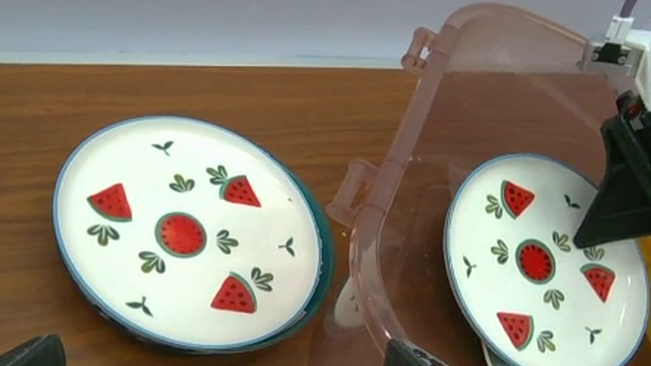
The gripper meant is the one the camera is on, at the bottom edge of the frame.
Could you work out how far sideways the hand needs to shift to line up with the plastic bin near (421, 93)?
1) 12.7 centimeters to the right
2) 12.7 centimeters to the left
1
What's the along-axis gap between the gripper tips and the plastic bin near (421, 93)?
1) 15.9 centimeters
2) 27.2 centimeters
2
